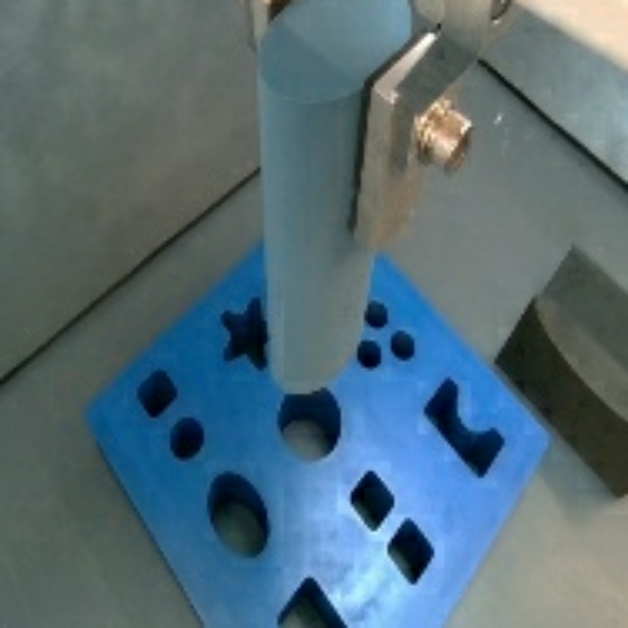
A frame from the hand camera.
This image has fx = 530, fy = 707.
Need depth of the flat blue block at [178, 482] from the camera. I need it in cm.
~33cm
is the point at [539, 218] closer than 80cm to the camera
yes
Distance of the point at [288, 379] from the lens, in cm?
~19cm
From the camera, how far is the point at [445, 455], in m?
~0.36m
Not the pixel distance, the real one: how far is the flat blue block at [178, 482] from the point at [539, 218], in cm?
~39cm
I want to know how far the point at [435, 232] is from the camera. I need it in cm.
~49cm
